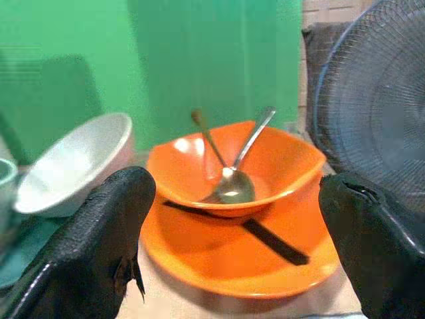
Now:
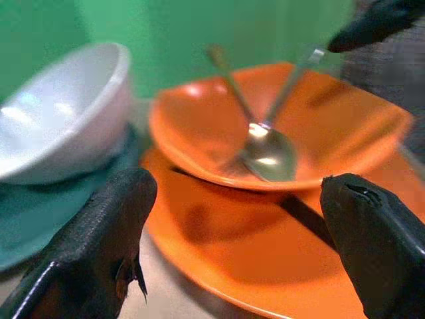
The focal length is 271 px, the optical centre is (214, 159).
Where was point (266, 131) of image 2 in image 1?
[233, 172]
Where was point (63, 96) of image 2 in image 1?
[80, 153]
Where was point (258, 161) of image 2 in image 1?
[228, 193]
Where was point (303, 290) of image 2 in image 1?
[254, 276]
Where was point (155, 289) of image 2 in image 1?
[152, 286]
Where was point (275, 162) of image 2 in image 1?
[240, 193]
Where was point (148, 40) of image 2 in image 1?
[145, 108]
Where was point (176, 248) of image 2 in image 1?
[167, 257]
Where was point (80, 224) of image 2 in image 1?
on the gripper
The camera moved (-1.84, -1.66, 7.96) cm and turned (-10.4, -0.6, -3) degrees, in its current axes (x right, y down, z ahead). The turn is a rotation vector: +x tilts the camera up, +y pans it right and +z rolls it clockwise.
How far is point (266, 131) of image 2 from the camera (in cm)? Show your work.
In image 1: (233, 172)
Lens distortion: small
Corrected for the turn = (233, 172) rotated by (10.4, 0.6, 3) degrees = (237, 124)
Shift in x = 237 − 266 = -29 px
Pixels from centre = 237 − 214 = 23 px
Depth = (focal length × move right − pixels from centre × move ahead) ÷ shift = (271 × (-1.84) − 23 × 7.96) ÷ (-29) = (-498.64 − 183.08) ÷ (-29) = -681.72 ÷ (-29) = 23.5 cm
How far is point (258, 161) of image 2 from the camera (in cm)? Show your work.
In image 1: (228, 193)
Lens distortion: small
Corrected for the turn = (228, 193) rotated by (10.4, 0.6, 3) degrees = (230, 144)
Shift in x = 230 − 258 = -28 px
Pixels from centre = 230 − 214 = 16 px
Depth = (focal length × move right − pixels from centre × move ahead) ÷ shift = (271 × (-1.84) − 16 × 7.96) ÷ (-28) = (-498.64 − 127.36) ÷ (-28) = -626 ÷ (-28) = 22.4 cm
